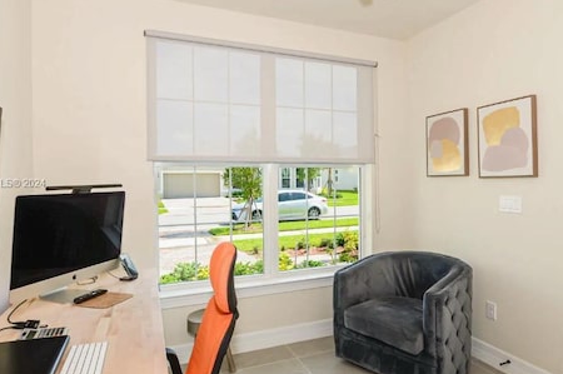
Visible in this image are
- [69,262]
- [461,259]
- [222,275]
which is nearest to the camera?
[222,275]

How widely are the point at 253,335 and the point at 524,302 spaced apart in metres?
1.98

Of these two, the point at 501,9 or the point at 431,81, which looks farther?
the point at 431,81

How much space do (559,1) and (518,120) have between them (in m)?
0.74

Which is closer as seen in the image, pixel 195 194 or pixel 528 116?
pixel 528 116

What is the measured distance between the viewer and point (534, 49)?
2397 mm

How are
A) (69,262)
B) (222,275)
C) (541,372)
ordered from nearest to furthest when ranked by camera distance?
1. (222,275)
2. (69,262)
3. (541,372)

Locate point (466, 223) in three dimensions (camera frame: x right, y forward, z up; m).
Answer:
(1.46, 2.94, -0.29)

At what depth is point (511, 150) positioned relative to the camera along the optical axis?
2536 millimetres

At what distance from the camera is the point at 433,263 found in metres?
2.88

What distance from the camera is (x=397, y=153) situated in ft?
11.6

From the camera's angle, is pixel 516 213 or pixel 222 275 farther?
pixel 516 213

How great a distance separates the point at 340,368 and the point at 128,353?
1.82 metres

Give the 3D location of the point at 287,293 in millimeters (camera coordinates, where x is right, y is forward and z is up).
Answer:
(51, 3156, -889)

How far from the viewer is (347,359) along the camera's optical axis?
2.73 meters

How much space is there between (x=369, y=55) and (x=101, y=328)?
3.01 meters

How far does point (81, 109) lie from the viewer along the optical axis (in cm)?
258

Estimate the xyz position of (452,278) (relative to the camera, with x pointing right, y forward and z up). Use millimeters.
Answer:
(1123, 2444, -599)

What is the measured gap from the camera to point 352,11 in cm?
297

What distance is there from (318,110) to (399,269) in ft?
4.88

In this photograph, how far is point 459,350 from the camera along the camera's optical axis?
238 cm

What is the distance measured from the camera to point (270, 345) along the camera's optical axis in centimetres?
306

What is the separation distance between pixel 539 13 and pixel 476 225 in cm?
151
